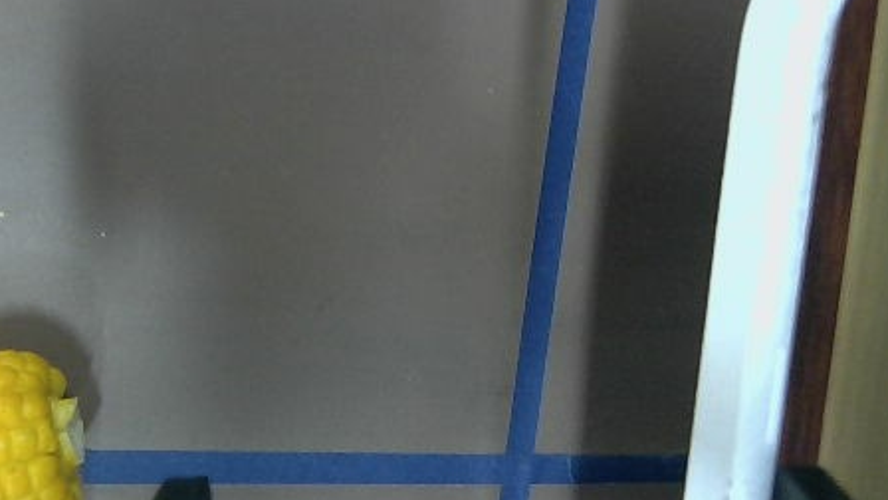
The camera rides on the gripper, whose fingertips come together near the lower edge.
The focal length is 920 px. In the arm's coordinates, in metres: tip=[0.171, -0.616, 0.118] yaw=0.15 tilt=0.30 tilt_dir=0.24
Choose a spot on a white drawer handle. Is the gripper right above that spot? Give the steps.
White drawer handle: at (754, 278)
Where the gripper would land: (341, 323)
Gap right in the image ≈ 0.031 m
Gap up in the image ≈ 0.041 m
Image right, in the arm's axes = (cos(yaw), sin(yaw)) = (cos(0.15), sin(0.15)) = (0.989, 0.149)
Image up, in the arm's axes = (-sin(yaw), cos(yaw)) = (-0.149, 0.989)
Move = gap right × image right + gap up × image up = 0.031 × (0.989, 0.149) + 0.041 × (-0.149, 0.989) = (0.025, 0.045) m
New position = tip + move = (0.171, -0.616) + (0.025, 0.045) = (0.196, -0.571) m
Length of the move = √(0.025² + 0.045²) = 0.051 m
Lined up (within 0.02 m)? 0.051 ≥ 0.02, so no
